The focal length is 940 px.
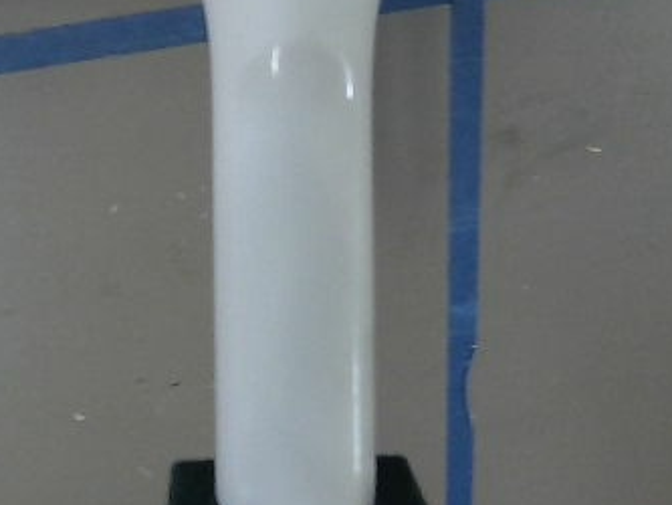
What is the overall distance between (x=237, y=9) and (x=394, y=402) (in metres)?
0.20

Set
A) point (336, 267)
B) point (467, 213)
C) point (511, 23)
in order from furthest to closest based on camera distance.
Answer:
point (467, 213)
point (511, 23)
point (336, 267)

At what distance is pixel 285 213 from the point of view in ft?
0.44

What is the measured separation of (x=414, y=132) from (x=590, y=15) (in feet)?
0.19

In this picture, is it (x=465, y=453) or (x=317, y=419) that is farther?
(x=465, y=453)

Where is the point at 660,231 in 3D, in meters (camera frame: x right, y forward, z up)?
(0.103, 0.315, 0.007)

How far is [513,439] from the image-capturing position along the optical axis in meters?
0.34

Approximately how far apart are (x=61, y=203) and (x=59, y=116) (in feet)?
0.08

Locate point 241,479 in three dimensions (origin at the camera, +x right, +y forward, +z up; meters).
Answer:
(-0.014, 0.140, -0.033)

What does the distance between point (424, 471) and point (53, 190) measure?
166mm

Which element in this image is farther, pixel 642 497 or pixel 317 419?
pixel 642 497

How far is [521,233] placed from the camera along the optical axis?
11.74 inches

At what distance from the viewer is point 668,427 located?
0.36 metres

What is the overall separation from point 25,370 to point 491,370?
0.494 ft

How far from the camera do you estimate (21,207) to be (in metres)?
0.24

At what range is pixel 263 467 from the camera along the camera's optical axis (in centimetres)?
13.9

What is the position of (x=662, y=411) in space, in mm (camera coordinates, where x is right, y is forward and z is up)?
(115, 356, -56)

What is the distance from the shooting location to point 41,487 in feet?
0.94

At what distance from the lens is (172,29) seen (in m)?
0.23

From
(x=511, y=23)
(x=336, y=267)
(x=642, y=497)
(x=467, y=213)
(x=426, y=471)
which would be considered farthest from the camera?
(x=642, y=497)

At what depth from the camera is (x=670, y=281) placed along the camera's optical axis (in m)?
0.33

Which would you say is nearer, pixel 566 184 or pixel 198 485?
pixel 198 485

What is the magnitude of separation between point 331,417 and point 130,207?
131 millimetres
